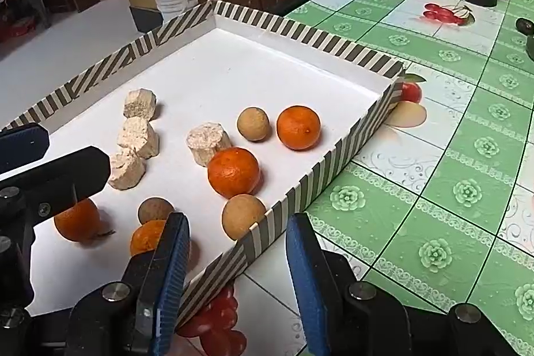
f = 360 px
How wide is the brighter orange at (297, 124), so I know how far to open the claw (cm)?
3.1 cm

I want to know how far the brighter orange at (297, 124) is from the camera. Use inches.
9.3 in

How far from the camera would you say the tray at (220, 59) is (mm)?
349 mm

